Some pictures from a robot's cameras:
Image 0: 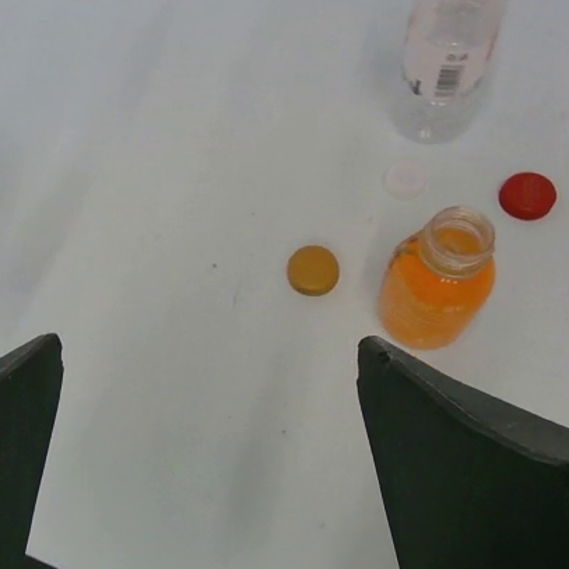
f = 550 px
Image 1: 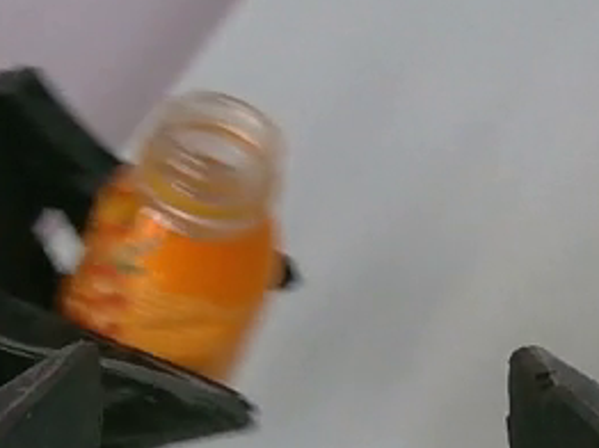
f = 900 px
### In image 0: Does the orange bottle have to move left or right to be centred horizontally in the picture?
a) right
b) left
b

